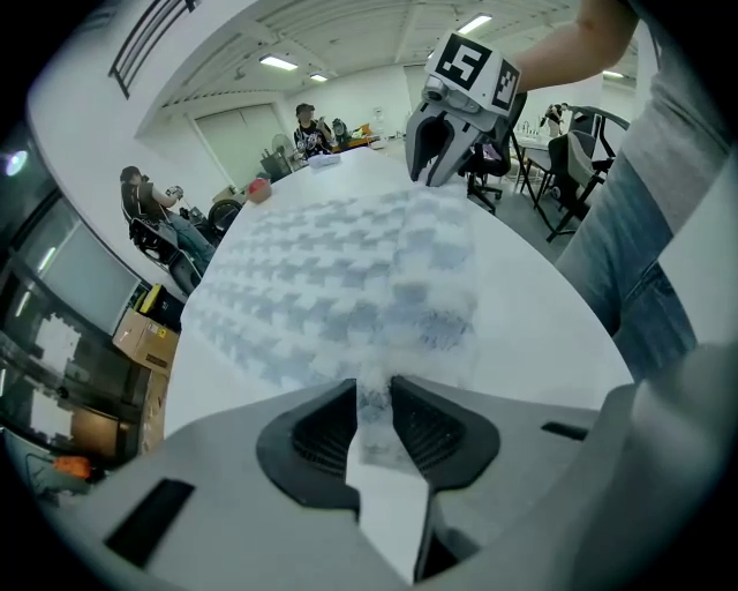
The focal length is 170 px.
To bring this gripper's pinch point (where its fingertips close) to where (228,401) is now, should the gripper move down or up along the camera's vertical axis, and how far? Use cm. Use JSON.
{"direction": "down", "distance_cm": 6.3}

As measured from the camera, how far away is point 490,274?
0.507ft

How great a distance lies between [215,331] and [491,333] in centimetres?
33.3

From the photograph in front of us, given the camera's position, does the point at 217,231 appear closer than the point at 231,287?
No

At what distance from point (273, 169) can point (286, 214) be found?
15.575ft

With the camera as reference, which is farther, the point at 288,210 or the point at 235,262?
the point at 288,210

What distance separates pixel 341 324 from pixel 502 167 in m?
1.655

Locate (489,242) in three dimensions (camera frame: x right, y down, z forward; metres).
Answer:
(0.139, -0.058, 0.177)

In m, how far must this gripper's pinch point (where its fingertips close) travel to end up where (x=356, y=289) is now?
0.086

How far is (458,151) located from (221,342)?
1.252 feet

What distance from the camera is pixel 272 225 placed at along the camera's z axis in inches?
13.06

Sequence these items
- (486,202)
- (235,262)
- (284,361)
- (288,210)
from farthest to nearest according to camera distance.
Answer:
(486,202), (288,210), (235,262), (284,361)

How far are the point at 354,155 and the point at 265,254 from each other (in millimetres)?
578

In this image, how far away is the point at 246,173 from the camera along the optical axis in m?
2.969

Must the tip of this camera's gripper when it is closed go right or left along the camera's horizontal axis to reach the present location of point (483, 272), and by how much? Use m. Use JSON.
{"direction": "right", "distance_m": 0.105}

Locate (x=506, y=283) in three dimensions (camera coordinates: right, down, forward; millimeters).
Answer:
(132, -9, 145)

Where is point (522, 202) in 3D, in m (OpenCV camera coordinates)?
(1.522, -0.905, 1.299)

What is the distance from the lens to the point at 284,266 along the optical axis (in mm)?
229

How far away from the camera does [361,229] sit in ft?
0.756

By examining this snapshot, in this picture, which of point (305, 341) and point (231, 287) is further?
point (231, 287)

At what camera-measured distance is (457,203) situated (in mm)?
187

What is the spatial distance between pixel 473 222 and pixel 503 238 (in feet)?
0.146

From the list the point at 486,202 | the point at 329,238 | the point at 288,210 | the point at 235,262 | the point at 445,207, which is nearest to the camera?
the point at 445,207

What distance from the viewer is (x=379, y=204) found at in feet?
0.849

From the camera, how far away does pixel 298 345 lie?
0.486 feet

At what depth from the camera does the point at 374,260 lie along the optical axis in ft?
0.617

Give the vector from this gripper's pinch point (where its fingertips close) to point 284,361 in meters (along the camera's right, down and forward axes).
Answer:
(-0.088, 0.011, 0.035)
